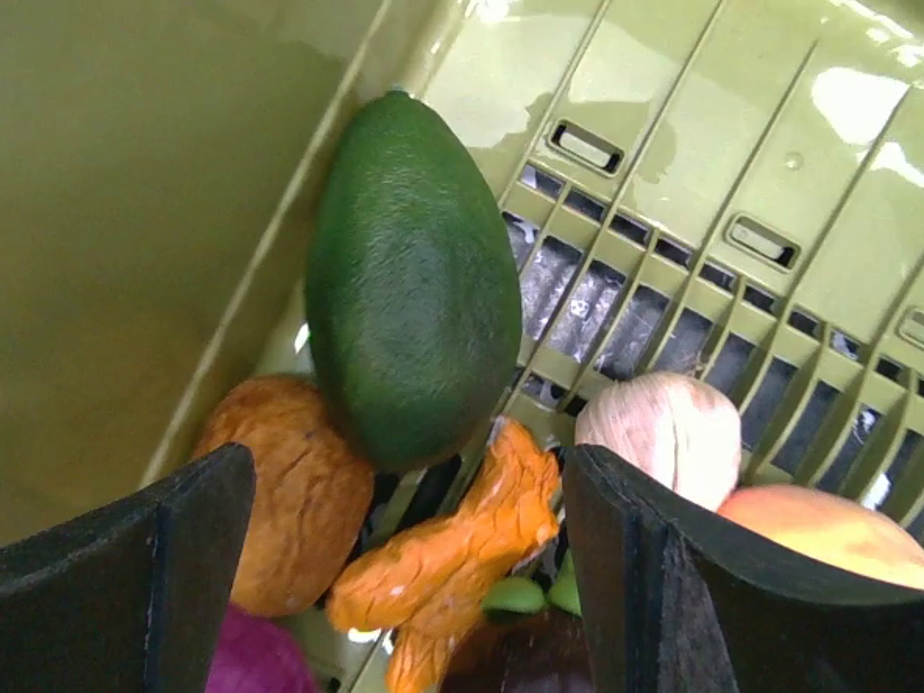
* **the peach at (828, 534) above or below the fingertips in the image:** Below.
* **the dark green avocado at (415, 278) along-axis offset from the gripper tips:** 0.039 m.
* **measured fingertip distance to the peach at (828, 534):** 0.114 m.
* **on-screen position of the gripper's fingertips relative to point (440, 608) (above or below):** Above.
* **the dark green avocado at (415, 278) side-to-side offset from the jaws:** 0.002 m to the right.
